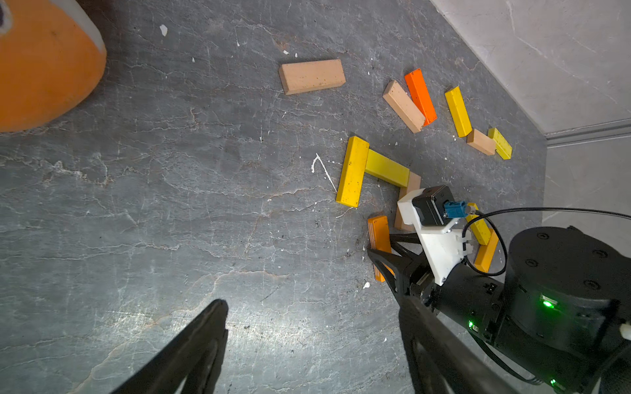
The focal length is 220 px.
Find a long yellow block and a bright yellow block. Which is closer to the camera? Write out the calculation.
Long yellow block: at (351, 179), depth ≈ 30.1 cm
Bright yellow block: at (454, 96), depth ≈ 42.6 cm
Comparison: 30.1 < 42.6
Answer: long yellow block
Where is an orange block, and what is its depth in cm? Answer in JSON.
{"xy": [415, 81], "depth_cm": 37.3}
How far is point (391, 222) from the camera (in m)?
0.353
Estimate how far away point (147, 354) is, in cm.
20.2
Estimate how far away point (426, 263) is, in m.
0.245
